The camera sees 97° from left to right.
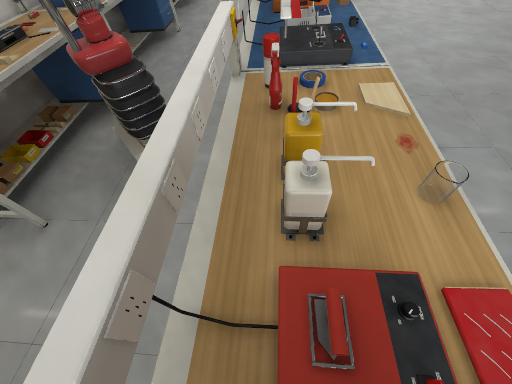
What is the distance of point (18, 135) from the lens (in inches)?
80.25

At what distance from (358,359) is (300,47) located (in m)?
1.20

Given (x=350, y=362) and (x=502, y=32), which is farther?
(x=502, y=32)

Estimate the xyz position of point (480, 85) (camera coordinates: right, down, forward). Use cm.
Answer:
(222.0, -105.3, 225.1)

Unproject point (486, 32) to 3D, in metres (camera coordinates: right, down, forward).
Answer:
(2.949, -2.041, 2.913)

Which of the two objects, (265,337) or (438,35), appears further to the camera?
(438,35)

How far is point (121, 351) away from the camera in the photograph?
0.27m

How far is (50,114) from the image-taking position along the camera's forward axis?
209.2 centimetres

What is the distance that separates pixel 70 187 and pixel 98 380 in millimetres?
2111

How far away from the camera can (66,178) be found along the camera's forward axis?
191.0 cm

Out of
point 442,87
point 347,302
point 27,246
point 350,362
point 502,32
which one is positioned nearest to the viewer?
point 350,362

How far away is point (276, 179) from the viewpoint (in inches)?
27.77

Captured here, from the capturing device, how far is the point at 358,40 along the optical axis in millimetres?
1240

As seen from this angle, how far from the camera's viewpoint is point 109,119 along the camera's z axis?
7.811 ft

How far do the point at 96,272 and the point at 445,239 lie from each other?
710 mm

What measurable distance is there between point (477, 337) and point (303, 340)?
0.33 metres

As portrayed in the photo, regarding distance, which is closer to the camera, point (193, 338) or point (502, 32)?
point (193, 338)

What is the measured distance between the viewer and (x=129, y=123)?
1673mm

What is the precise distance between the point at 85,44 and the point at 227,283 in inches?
68.33

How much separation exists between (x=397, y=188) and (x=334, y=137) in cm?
26.6

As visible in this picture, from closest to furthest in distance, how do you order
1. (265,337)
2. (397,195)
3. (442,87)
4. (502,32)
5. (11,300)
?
1. (265,337)
2. (397,195)
3. (11,300)
4. (442,87)
5. (502,32)

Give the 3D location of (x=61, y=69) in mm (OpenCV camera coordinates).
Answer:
(-1734, -1092, 2030)

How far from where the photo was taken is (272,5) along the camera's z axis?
5.572 ft
